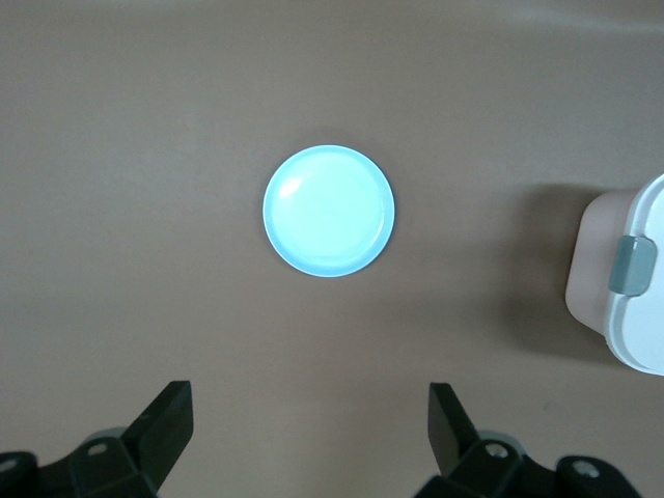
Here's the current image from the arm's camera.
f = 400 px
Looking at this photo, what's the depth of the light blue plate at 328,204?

It's 0.582 meters away.

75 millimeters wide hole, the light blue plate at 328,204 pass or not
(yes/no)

No

